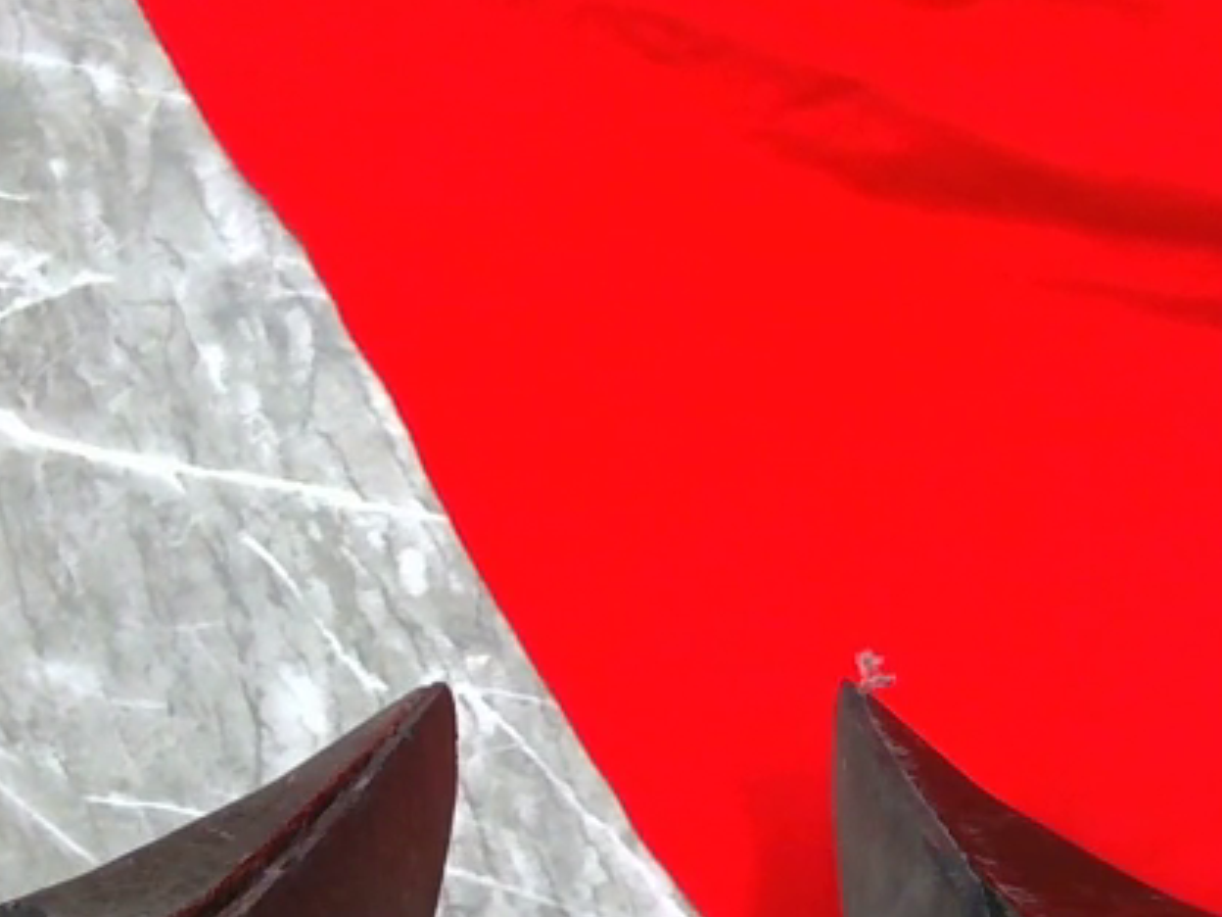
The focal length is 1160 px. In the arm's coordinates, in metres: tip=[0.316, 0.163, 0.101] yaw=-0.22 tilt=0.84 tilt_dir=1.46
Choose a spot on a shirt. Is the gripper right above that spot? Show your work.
Shirt: at (1038, 260)
Where the gripper would land: (709, 647)
Offset right in the image ~ 0.065 m
Offset up in the image ~ 0.077 m
Image right, in the arm's axes = (cos(yaw), sin(yaw)) = (cos(-0.22), sin(-0.22)) = (0.976, -0.218)
Image up, in the arm's axes = (-sin(yaw), cos(yaw)) = (0.218, 0.976)
Move = offset right * image right + offset up * image up = 0.065 * (0.976, -0.218) + 0.077 * (0.218, 0.976) = (0.080, 0.061) m
Goal = tip + move = (0.316, 0.163) + (0.080, 0.061) = (0.396, 0.224) m
Length of the move = sqrt(0.080**2 + 0.061**2) = 0.101 m
Lined up (within 0.02 m)? 0.101 >= 0.02, so no
